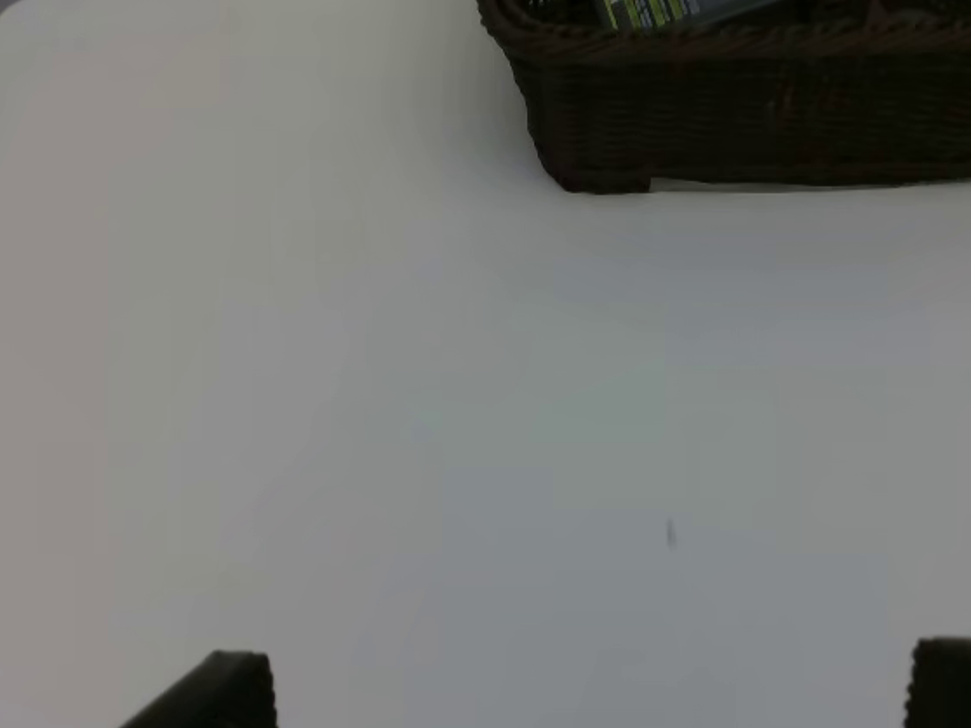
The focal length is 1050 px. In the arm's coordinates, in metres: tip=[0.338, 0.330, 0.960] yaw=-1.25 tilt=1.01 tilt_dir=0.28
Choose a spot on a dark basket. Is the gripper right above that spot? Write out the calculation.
Dark basket: at (780, 110)
Where the gripper would land: below the image
Offset right in the image: about 0.114 m
Offset up in the image: about 0.348 m
Image right, in the arm's axes = (cos(yaw), sin(yaw)) = (cos(-1.25), sin(-1.25)) = (0.315, -0.949)
Image up, in the arm's axes = (-sin(yaw), cos(yaw)) = (0.949, 0.315)
Move = offset right * image right + offset up * image up = 0.114 * (0.315, -0.949) + 0.348 * (0.949, 0.315) = (0.366, 0.001) m
New position = tip + move = (0.338, 0.330) + (0.366, 0.001) = (0.704, 0.331) m
Distance to move = sqrt(0.366^2 + 0.001^2) = 0.366 m
Lined up (within 0.02 m)? 0.366 >= 0.02, so no
